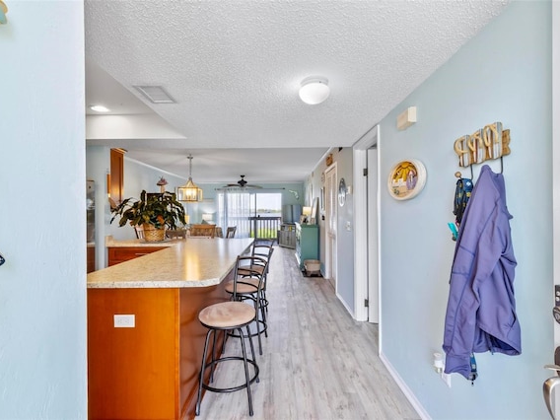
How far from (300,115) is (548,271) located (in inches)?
71.7

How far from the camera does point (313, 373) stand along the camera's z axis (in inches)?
86.6

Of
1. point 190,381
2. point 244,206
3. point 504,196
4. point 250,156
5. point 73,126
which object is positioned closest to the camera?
point 73,126

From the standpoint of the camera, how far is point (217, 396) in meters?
1.94

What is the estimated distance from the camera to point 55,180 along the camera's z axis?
762 mm

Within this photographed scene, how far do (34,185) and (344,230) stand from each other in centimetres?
343

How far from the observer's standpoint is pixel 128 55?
4.53ft

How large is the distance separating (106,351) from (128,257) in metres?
1.99

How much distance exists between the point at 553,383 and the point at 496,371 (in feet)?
1.84

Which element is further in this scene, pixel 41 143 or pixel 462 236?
pixel 462 236

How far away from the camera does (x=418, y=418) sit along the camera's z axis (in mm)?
1728

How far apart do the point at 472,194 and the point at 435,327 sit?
36.7 inches

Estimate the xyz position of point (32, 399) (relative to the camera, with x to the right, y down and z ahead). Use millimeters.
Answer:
(-646, 495, 694)

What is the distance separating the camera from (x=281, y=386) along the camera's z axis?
80.0 inches

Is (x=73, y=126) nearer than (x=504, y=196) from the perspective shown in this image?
Yes

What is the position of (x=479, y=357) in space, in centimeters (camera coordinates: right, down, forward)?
(95, 70, 127)

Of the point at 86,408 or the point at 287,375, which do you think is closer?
the point at 86,408

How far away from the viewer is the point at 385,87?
5.77 feet

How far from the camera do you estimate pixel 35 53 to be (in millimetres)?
701

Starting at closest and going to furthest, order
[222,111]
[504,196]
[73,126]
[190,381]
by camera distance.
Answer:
[73,126]
[504,196]
[190,381]
[222,111]

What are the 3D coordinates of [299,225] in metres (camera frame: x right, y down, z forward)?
(0.47, 0.37, 6.46)

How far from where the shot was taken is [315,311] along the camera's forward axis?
11.6ft

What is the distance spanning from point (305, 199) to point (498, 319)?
8505 millimetres
